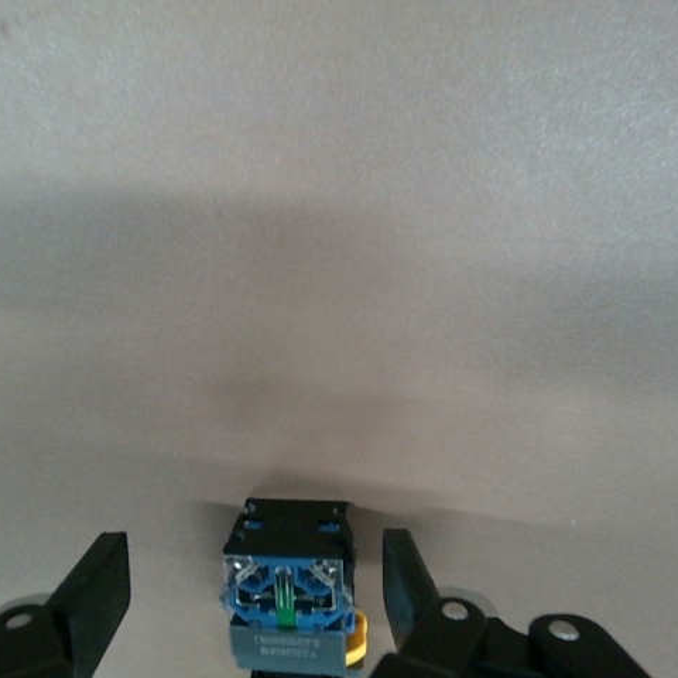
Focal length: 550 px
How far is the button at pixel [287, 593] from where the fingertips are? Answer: Looks like 0.021 m.
